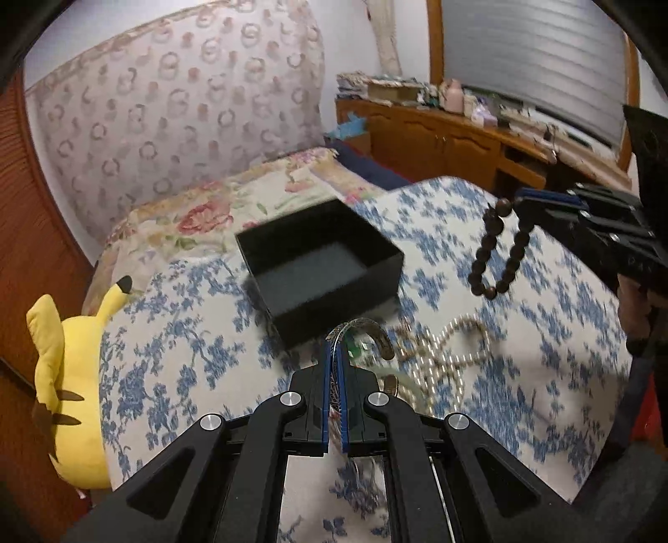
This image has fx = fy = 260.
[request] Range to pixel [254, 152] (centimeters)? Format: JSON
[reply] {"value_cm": 183.7}
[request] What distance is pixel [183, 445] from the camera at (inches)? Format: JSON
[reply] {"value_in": 2.1}
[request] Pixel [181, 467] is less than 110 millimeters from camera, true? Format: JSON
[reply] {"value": true}
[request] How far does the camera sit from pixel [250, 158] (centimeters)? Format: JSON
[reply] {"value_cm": 185.2}
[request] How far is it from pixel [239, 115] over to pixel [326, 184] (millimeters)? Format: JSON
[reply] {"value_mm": 1213}
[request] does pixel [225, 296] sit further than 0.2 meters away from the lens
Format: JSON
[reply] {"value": true}
